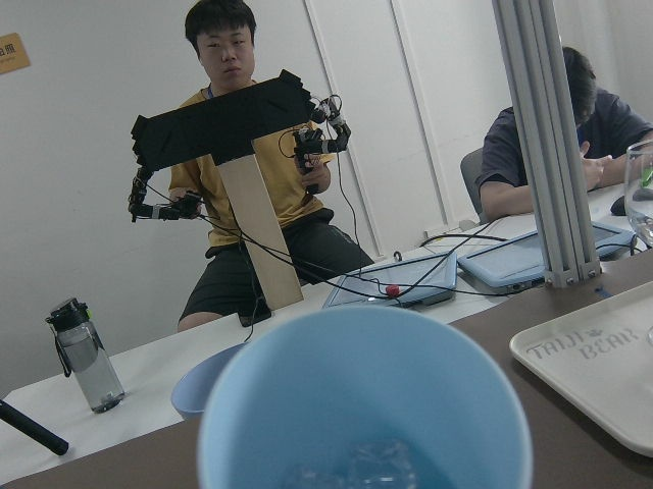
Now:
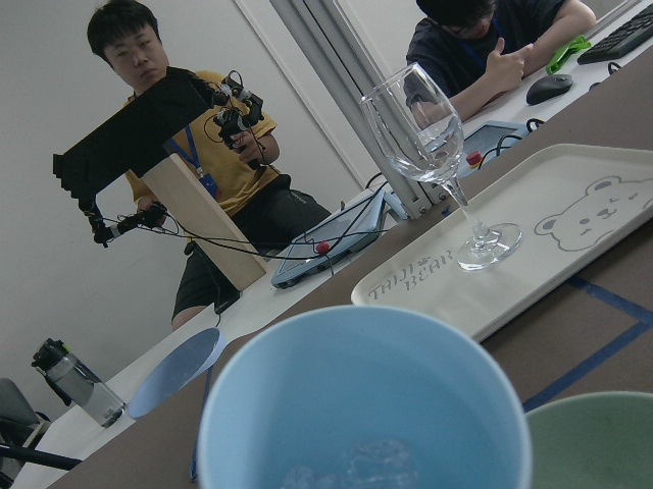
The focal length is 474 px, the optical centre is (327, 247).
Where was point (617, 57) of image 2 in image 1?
out of view
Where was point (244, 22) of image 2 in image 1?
[318, 59]
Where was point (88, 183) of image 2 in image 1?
[163, 154]
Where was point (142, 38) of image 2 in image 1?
[238, 36]
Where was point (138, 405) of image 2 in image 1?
[179, 399]
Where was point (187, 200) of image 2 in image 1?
[253, 202]
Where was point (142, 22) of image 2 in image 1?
[242, 22]
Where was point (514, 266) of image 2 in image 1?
out of view
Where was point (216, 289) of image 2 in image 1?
[237, 301]
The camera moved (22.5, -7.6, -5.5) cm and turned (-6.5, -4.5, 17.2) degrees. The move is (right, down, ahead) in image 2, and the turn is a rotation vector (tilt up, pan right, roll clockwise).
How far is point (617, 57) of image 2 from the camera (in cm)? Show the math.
In image 1: out of view, so can't triangulate
Estimated depth ≈ 99.5 cm
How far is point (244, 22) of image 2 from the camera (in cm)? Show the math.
In image 1: (318, 59)
Lens distortion: small
With the camera's turn undone = (318, 59) rotated by (6.5, 4.5, -17.2) degrees = (289, 1)
Parallax in x = 289 - 244 = 45 px
Pixels from centre = 289 - 327 = -38 px
Depth = (focal length * move right - pixels from centre * move ahead) / parallax = (474 * 22.5 - (-38) * (-5.5)) / 45 = (10665 - 209) / 45 = 10456 / 45 = 232.4 cm
